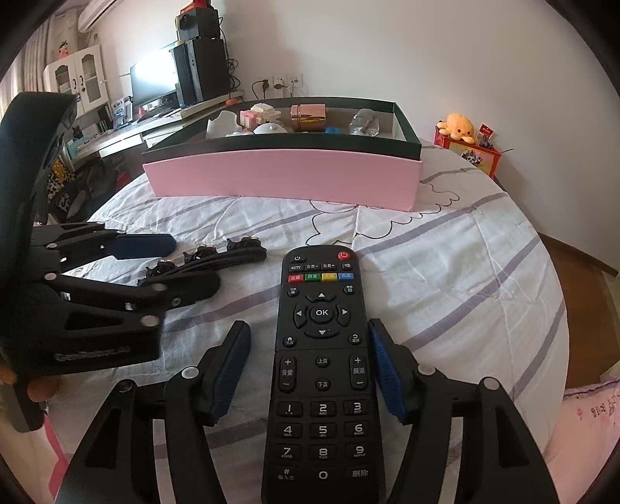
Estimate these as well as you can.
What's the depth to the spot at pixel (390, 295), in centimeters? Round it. Approx. 12 centimeters
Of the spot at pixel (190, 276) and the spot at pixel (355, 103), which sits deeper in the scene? The spot at pixel (355, 103)
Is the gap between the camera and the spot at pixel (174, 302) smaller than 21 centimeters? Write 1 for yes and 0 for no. 1
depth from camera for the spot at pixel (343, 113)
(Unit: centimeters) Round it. Approx. 32 centimeters
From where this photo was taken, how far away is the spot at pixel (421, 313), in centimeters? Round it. Approx. 11 centimeters
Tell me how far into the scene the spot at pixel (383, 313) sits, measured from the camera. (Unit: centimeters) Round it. Approx. 12 centimeters
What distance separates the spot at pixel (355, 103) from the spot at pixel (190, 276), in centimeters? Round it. Approx. 35 centimeters
